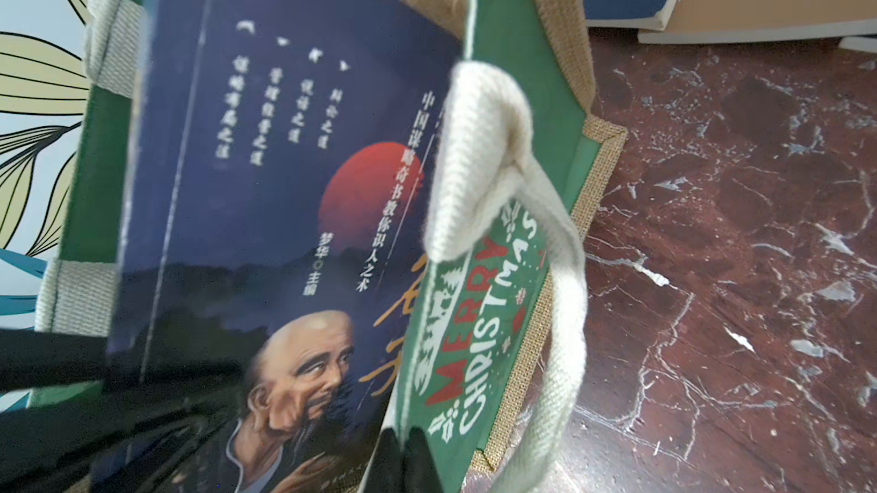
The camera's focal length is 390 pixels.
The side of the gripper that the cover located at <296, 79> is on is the left.
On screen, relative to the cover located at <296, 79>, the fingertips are lower.
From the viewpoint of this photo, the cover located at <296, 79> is 0.10m away.
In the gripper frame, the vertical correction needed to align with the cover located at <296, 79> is 0.08m up.
